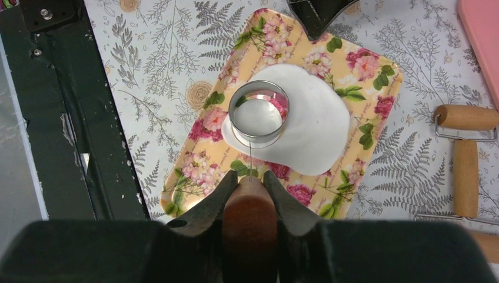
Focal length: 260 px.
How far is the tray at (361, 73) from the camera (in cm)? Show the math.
Physical size ~ 21.5 cm
Edges: (204, 105), (363, 172)
Size in the image = sqrt((363 - 204)**2 + (172 - 105)**2) = 173 px
Distance = focal length * physical size / size in the image = 260 * 21.5 / 173 = 32.3 cm
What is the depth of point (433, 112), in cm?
32.8
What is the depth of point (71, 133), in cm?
33.6
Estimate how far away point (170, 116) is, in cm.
33.9
